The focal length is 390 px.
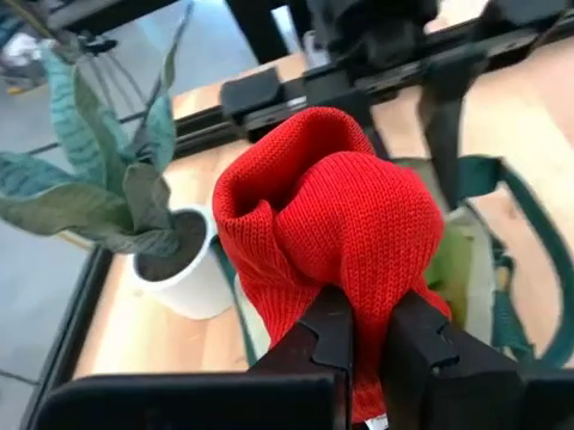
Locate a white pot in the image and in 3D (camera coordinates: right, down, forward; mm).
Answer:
(178,281), at (-93, 57, 342)

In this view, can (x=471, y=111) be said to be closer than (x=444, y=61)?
No

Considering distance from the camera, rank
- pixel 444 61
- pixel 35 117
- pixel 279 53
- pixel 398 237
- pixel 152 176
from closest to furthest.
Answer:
pixel 398 237 < pixel 444 61 < pixel 152 176 < pixel 279 53 < pixel 35 117

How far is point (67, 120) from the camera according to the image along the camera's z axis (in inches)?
12.14

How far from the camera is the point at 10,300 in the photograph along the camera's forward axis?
1.993 metres

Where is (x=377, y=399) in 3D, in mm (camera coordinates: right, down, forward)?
(22, 45, 92)

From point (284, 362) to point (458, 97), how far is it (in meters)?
0.180

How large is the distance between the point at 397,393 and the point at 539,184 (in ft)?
1.101

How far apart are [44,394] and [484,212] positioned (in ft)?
1.507

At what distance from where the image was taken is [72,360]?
16.84 inches

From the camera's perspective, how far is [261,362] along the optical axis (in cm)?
6.2

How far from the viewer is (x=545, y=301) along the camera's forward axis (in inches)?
10.76

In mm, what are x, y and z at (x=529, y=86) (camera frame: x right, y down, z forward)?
(265, -141, 402)

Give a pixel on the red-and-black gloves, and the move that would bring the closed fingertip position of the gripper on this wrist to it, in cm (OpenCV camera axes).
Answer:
[334,244], offset (-0.8, -1.3, -1.8)

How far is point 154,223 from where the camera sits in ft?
1.059

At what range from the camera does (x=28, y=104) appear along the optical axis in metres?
3.596

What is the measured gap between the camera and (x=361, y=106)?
192 millimetres

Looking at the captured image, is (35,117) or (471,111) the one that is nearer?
(471,111)

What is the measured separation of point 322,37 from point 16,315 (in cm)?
220.2
